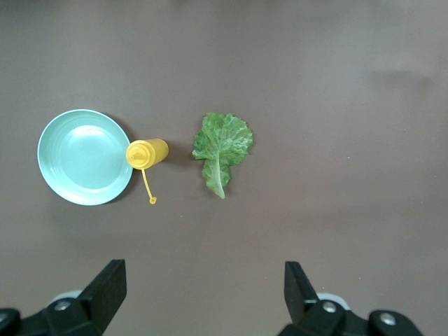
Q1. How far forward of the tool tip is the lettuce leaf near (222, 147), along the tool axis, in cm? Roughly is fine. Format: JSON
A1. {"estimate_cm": 40}

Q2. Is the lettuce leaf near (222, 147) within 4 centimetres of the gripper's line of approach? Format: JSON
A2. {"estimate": false}

